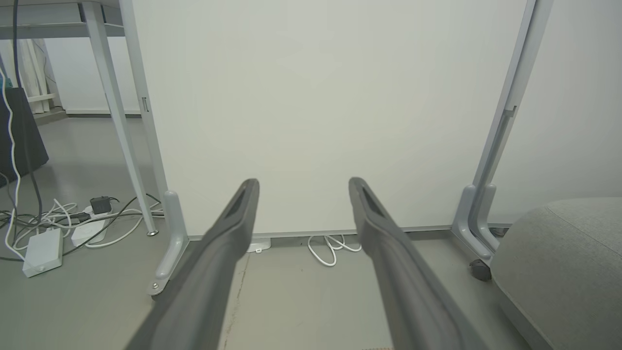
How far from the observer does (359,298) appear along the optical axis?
2.145ft

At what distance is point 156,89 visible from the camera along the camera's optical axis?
1.900ft

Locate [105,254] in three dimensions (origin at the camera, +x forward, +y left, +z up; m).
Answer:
(0.773, 0.698, -0.300)

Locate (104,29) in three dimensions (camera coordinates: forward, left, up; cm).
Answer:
(67.4, 61.7, 41.1)

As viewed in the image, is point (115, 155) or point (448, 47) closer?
point (448, 47)

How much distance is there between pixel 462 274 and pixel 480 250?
98mm

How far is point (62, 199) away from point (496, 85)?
6.125ft

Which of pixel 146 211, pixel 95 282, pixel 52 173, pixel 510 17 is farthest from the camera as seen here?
pixel 52 173

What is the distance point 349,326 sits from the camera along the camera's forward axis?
581 mm

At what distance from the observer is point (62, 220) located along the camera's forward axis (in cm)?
87.4

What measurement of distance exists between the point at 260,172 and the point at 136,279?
0.498m

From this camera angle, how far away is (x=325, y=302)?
2.110 ft

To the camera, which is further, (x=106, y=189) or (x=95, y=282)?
(x=106, y=189)

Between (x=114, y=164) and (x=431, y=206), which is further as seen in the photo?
(x=114, y=164)

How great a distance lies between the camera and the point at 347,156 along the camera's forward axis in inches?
27.45

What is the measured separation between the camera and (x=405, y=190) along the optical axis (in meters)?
0.763

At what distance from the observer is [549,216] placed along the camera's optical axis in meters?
0.479

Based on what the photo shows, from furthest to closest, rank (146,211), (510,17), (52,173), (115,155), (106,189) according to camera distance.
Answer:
(115,155)
(52,173)
(106,189)
(146,211)
(510,17)

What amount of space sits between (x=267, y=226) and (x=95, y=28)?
77.8cm

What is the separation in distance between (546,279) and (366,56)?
0.618m

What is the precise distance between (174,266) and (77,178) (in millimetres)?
1203

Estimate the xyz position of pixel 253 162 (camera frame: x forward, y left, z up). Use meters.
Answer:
(0.678, 0.163, 0.014)

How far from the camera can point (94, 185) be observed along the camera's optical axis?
125.7 centimetres
